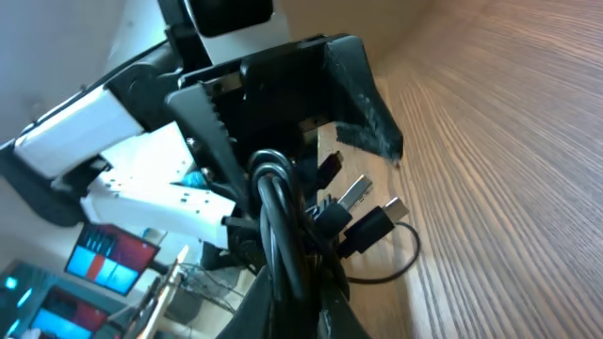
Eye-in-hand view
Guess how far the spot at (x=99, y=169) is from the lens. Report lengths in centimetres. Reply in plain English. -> The spot at (x=99, y=169) is at a depth of 39.8 centimetres.
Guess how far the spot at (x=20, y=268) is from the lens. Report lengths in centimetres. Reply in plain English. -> The spot at (x=20, y=268) is at a depth of 204.6 centimetres.
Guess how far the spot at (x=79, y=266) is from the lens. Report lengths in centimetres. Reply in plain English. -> The spot at (x=79, y=266) is at a depth of 173.8 centimetres.
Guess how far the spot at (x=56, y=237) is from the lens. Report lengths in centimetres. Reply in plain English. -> The spot at (x=56, y=237) is at a depth of 224.3 centimetres.
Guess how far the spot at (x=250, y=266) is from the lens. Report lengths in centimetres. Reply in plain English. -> The spot at (x=250, y=266) is at a depth of 37.7 centimetres.
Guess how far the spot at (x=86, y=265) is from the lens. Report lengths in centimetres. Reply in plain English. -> The spot at (x=86, y=265) is at a depth of 173.5 centimetres.
